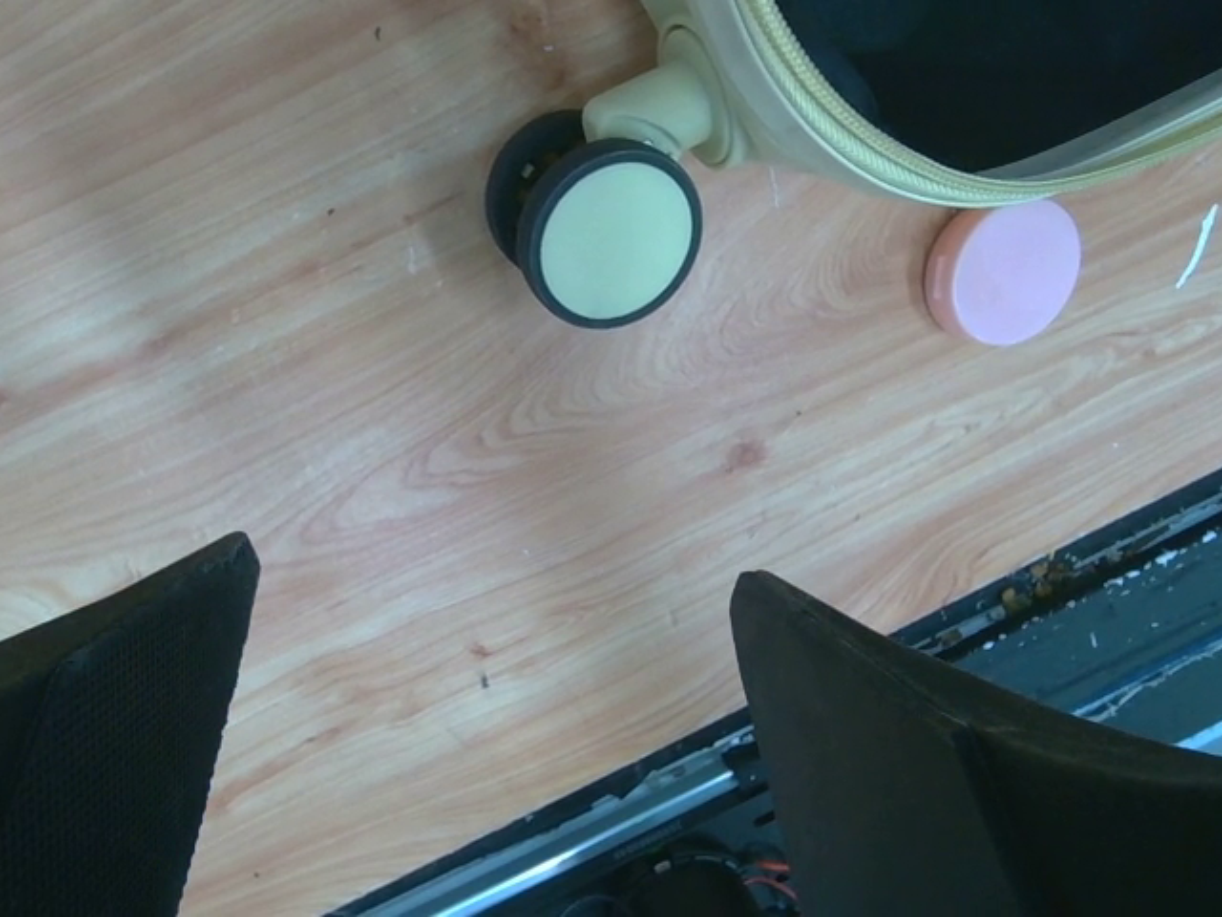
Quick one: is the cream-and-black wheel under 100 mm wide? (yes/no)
Yes
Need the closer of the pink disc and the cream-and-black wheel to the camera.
cream-and-black wheel
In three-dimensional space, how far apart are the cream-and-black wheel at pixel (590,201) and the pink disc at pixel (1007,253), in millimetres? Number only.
178
